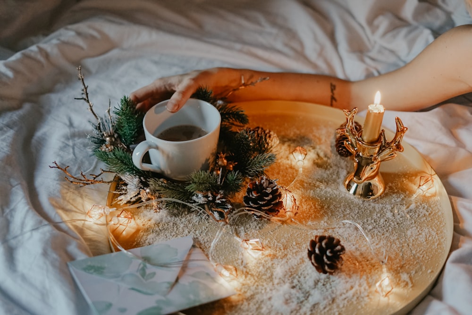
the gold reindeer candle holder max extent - 109mm
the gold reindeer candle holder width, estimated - 68mm
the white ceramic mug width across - 92mm
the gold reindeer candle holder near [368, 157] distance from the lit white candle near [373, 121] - 49mm
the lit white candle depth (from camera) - 713mm
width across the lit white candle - 19mm
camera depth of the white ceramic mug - 712mm
